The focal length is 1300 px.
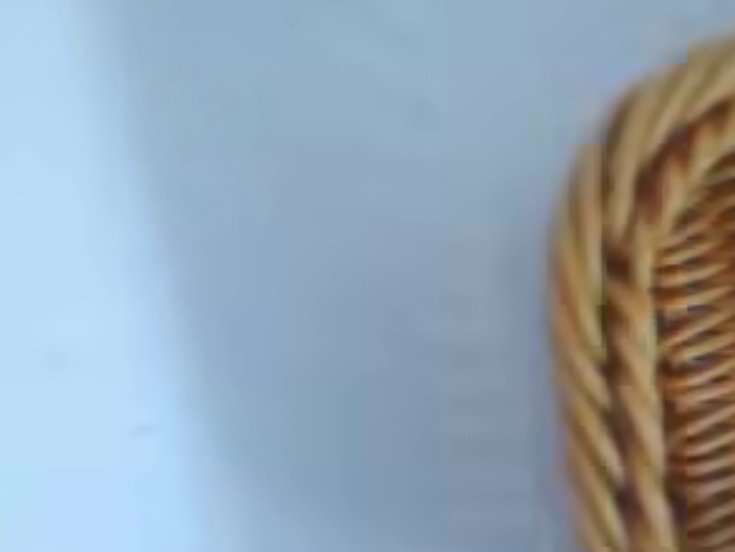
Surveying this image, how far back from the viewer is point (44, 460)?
0.839ft

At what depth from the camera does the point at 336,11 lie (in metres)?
0.240

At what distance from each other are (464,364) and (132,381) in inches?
2.57

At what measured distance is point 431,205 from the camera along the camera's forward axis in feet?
0.830

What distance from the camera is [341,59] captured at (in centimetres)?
24.3

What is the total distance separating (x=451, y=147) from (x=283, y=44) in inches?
1.47

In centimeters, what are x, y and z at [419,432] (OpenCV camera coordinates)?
(1.1, 3.2, 26.5)

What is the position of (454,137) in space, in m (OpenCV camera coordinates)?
(0.017, -0.027, 0.250)

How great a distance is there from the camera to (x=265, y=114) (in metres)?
0.244

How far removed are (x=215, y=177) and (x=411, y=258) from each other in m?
0.041

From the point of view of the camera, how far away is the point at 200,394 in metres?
0.257

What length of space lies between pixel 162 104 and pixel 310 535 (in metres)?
0.092

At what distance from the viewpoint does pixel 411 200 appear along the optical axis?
0.252 m

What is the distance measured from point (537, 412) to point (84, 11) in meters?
0.118

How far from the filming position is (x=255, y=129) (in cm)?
24.4

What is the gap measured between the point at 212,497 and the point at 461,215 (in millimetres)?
75

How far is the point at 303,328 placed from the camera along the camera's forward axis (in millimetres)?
256

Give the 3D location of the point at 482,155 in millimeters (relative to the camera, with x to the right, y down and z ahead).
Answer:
(22, -23, 252)
